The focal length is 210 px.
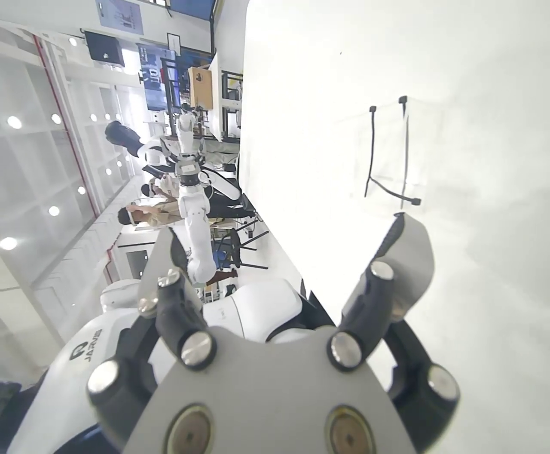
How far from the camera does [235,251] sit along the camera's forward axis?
2576 millimetres

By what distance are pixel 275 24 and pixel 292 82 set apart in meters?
0.167

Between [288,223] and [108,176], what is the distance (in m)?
6.457

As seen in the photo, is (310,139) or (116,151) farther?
(116,151)

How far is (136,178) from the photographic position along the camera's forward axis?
17.176ft

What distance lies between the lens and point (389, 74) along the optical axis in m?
0.194

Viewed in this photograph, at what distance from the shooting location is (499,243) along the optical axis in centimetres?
13.0

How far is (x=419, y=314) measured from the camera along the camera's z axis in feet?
0.588

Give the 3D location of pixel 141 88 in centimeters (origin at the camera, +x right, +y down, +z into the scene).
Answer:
(-305.1, -286.3, 424.5)

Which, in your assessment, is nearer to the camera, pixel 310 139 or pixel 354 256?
pixel 354 256

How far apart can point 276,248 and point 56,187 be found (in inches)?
180.63

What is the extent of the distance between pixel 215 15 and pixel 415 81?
5.107 metres

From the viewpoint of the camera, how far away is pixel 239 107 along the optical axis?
4.903 ft

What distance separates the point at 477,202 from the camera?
139 millimetres

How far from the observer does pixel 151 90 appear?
386.6 centimetres

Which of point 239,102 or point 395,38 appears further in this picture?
point 239,102

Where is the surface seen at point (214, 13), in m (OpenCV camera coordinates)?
(-1.227, -3.852, 3.623)
